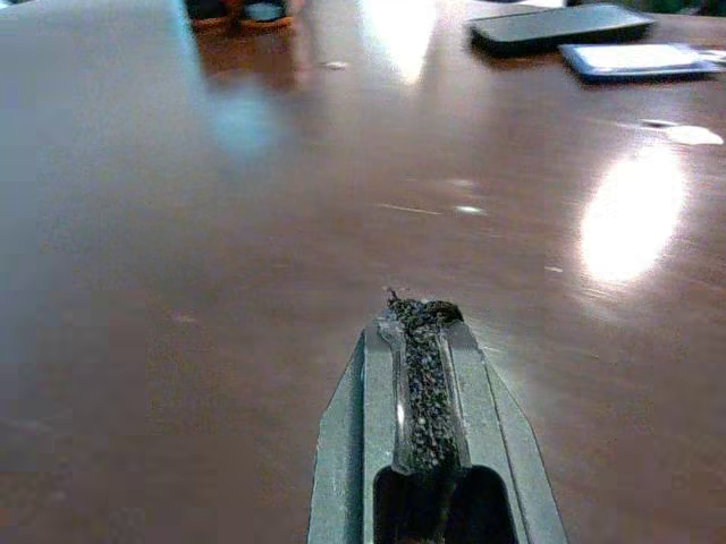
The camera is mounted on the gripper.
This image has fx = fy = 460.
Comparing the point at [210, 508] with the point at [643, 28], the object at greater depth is the point at [643, 28].
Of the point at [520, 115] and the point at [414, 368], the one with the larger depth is the point at [520, 115].
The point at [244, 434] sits 132 millimeters from the camera.
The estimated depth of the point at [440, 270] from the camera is 184 millimeters.
